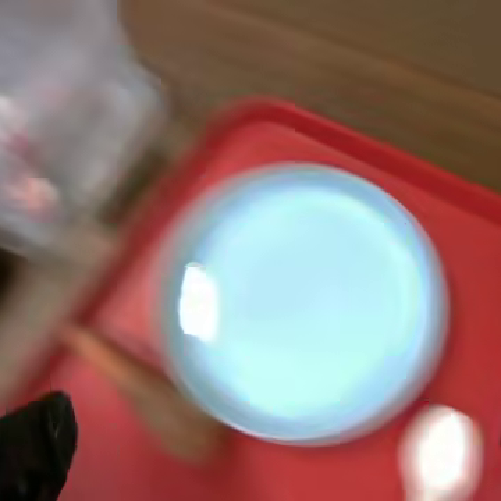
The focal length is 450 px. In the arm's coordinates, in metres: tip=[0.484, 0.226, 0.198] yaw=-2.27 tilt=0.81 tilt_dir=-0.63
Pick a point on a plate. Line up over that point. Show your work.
Plate: at (302, 301)
Where the gripper would land: (314, 423)
Gap right in the picture ≈ -0.008 m
Gap up in the picture ≈ 0.077 m
Picture right, in the arm's axes = (cos(yaw), sin(yaw)) = (cos(-2.27), sin(-2.27)) = (-0.644, -0.765)
Picture up, in the arm's axes = (-sin(yaw), cos(yaw)) = (0.765, -0.644)
Move = gap right × picture right + gap up × picture up = -0.008 × (-0.644, -0.765) + 0.077 × (0.765, -0.644) = (0.064, -0.043) m
Target = tip + move = (0.484, 0.226) + (0.064, -0.043) = (0.548, 0.183) m
Distance to move = √(0.064² + (-0.043)²) = 0.077 m
Lined up before the move (within 0.02 m)? 0.077 ≥ 0.02, so no
